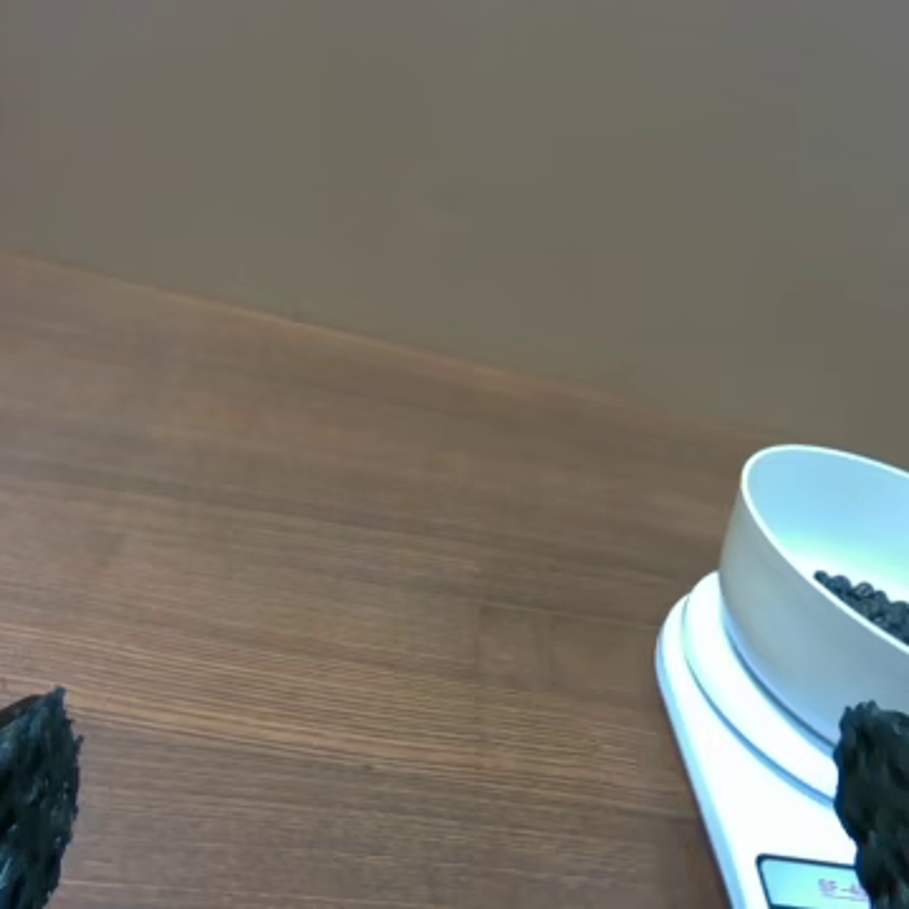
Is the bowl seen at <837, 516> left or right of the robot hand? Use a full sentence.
To center on the bowl seen at <837, 516>, the arm must translate right.

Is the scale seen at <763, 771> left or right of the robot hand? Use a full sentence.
To center on the scale seen at <763, 771>, the arm must translate right.

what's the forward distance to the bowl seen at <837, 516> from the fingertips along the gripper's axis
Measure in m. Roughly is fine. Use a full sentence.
The forward offset of the bowl seen at <837, 516> from the gripper's fingertips along the gripper's axis is 0.28 m.

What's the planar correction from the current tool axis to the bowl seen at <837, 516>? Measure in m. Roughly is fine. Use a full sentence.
To line the gripper up with the bowl seen at <837, 516> in its own frame, it should move 0.18 m right and 0.13 m down.

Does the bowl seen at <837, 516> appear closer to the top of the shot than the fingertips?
Yes.

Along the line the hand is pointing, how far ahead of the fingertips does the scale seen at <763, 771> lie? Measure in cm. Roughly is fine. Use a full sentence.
Looking down the gripper's axis, the fingertips are behind the scale seen at <763, 771> by 15 cm.

